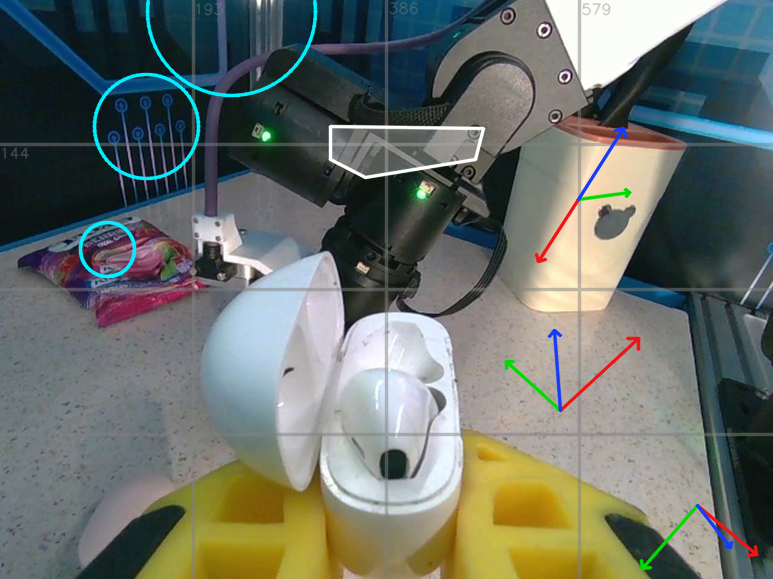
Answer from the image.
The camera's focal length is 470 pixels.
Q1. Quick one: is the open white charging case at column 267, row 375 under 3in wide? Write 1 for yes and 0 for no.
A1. 1

